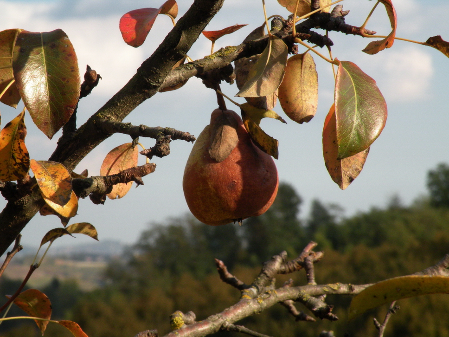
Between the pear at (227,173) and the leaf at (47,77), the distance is 14.5 centimetres.
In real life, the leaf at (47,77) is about 6.5 centimetres long.
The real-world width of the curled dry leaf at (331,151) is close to 3.4 centimetres.
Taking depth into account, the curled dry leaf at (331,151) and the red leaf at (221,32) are 14.3 centimetres apart.
